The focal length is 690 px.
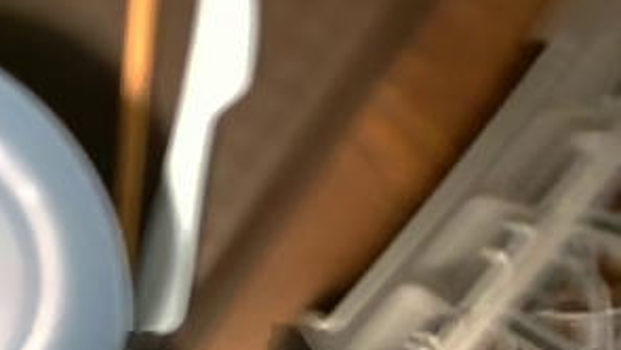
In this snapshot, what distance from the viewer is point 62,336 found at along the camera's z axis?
0.913 ft

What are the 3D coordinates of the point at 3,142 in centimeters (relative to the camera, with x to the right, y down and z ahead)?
(-12.3, -1.3, 26.0)

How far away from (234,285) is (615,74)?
166mm

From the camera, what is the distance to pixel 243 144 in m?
0.287

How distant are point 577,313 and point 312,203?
0.125 meters

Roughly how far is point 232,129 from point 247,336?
88 mm

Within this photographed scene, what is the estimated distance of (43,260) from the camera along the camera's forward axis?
27.4 cm

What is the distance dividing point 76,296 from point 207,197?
0.067 m

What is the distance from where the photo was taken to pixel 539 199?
0.238m

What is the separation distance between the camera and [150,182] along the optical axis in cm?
27.9

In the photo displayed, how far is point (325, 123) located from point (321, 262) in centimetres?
6.0

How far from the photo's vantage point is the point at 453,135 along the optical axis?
304 mm

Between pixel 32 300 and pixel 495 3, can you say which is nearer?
pixel 32 300

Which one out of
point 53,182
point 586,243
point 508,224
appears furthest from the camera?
point 586,243

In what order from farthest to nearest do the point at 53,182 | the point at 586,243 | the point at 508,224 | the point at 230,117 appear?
1. the point at 586,243
2. the point at 230,117
3. the point at 53,182
4. the point at 508,224

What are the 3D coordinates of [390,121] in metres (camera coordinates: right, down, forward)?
(0.033, -0.023, 0.299)

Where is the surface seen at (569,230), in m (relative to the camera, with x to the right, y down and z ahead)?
(0.076, 0.016, 0.216)

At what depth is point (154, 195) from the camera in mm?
280

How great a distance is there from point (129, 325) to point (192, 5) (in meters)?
0.132

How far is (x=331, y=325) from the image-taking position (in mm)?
283

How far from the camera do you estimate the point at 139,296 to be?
0.282m

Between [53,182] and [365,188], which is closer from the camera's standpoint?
[53,182]

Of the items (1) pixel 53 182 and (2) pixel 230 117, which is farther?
(2) pixel 230 117
